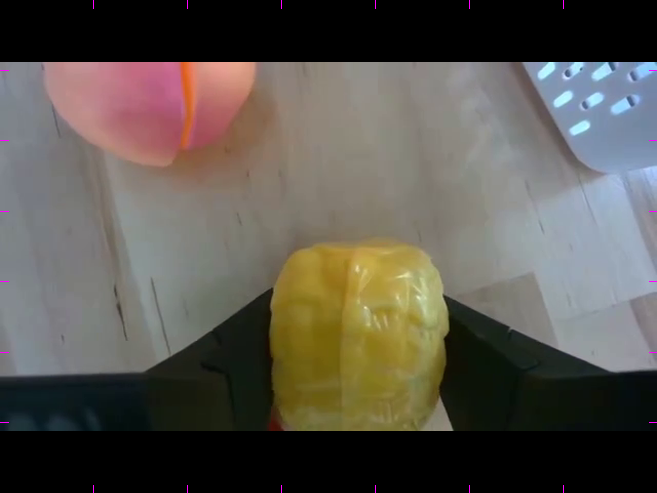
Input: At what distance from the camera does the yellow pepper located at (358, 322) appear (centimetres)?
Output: 7.7 cm
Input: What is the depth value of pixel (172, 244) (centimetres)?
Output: 11.5 cm
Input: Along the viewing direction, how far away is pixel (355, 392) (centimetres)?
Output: 7.9 cm
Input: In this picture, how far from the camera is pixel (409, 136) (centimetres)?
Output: 12.0 cm
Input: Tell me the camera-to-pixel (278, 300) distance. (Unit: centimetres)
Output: 8.6 cm
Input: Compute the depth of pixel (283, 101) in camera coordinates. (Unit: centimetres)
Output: 12.0 cm
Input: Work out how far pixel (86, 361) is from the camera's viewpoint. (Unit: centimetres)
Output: 11.1 cm
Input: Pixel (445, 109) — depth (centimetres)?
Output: 12.2 cm
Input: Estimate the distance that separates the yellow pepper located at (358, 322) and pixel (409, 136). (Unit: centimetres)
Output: 7.5 cm
